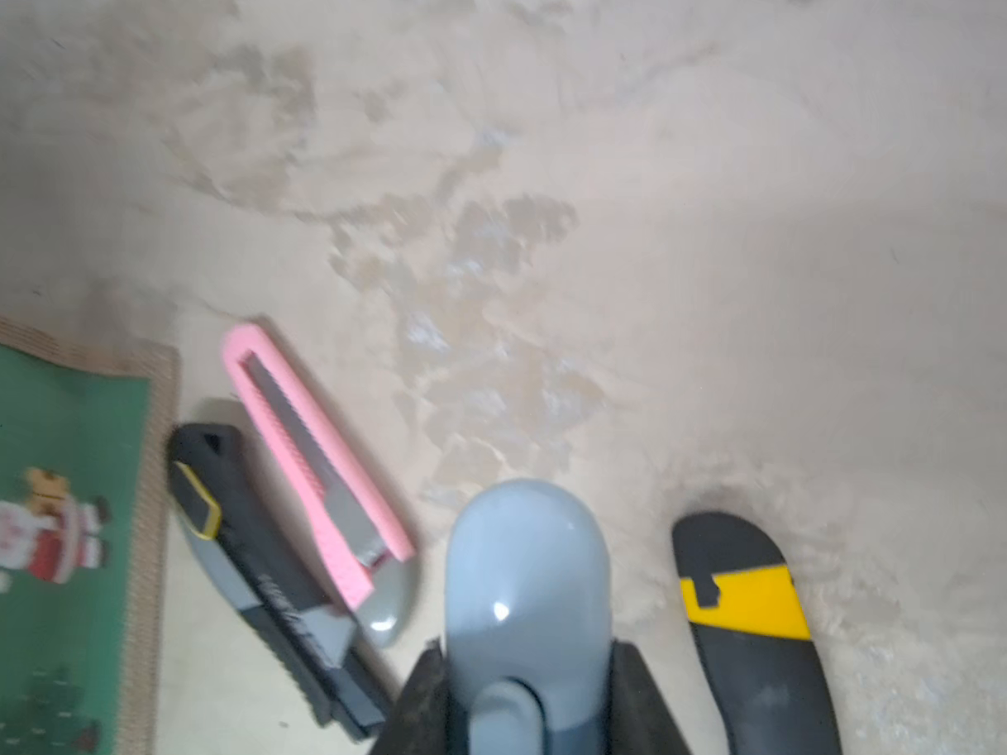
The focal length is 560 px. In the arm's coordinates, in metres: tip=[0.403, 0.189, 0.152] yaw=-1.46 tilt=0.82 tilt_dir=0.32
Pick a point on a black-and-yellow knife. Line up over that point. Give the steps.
Black-and-yellow knife: at (737, 585)
Spot straight below the gripper: (529, 690)
Gap right in the image ≈ 0.050 m
Gap up in the image ≈ 0.016 m
Image right, in the arm's axes = (cos(yaw), sin(yaw)) = (cos(-1.46), sin(-1.46)) = (0.111, -0.994)
Image up, in the arm's axes = (-sin(yaw), cos(yaw)) = (0.994, 0.111)
Move = gap right · image right + gap up · image up = 0.050 · (0.111, -0.994) + 0.016 · (0.994, 0.111) = (0.021, -0.048) m
Goal = tip + move = (0.403, 0.189) + (0.021, -0.048) = (0.424, 0.141) m
Distance to move = √(0.021² + (-0.048)²) = 0.052 m
Lined up to begin with (within 0.02 m)? 0.052 ≥ 0.02, so no
